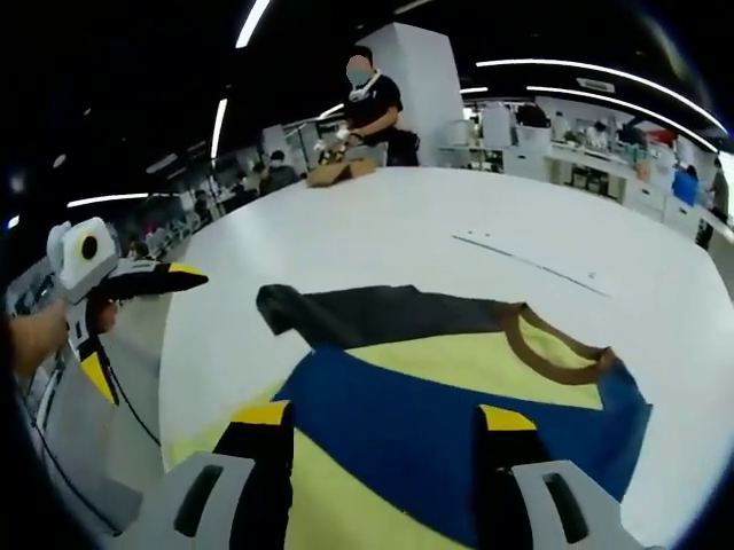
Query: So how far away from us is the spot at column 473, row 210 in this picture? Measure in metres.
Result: 0.514 m
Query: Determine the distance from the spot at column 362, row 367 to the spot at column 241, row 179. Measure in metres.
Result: 5.668 m
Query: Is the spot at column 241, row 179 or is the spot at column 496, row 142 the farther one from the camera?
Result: the spot at column 241, row 179
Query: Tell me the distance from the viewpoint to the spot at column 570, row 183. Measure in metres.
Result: 2.966 m
